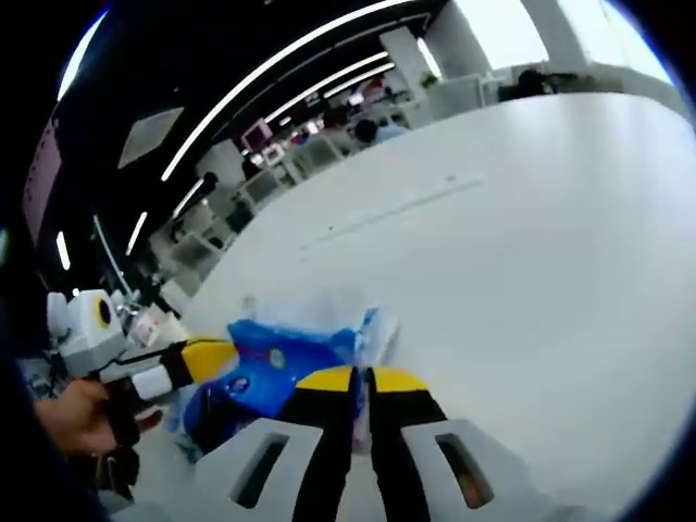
- the depth at point (281, 103)? Measure in millimeters. Return JSON.
- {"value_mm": 4351}
- Depth reading at point (538, 381)? Measure in millimeters. Return JSON.
- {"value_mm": 86}
- How far away does point (459, 307) sit from the point where this was shot? Measure in millimeters. Return JSON.
- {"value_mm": 153}
- What depth does the camera see point (355, 349) at? Measure in millimeters. Return JSON.
- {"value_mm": 125}
- Which is farther away in this picture, point (370, 245) or point (281, 111)? Return JSON.
- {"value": "point (281, 111)"}
